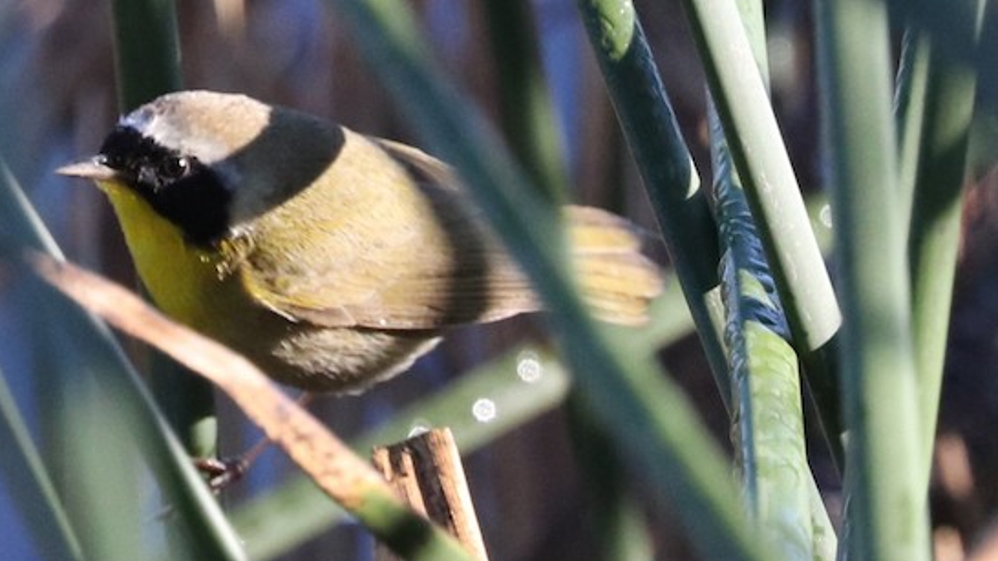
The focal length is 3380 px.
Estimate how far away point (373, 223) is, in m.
0.642
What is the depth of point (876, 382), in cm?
34.9
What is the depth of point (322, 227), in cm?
63.9
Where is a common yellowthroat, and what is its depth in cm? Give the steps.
Pixel: (326, 238)
Edge pixels: (59, 169), (642, 313)
Size in the image = sqrt((642 - 59)^2 + (313 - 169)^2) = 601 px
Real size: about 11.3 cm
Distance from the camera = focal length * real size / size in the image = 3380 * 11.3 / 601 = 63.6 cm
